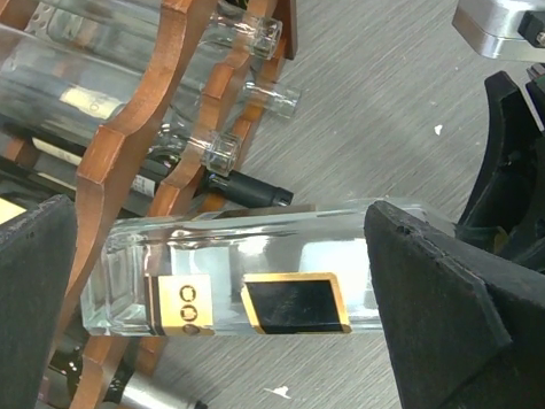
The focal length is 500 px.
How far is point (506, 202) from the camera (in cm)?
26.7
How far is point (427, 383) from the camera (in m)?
0.101
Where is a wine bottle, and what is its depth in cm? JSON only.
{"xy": [246, 270], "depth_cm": 26.1}
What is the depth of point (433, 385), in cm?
9.9
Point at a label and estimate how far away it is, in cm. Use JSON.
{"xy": [181, 301], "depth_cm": 26.7}
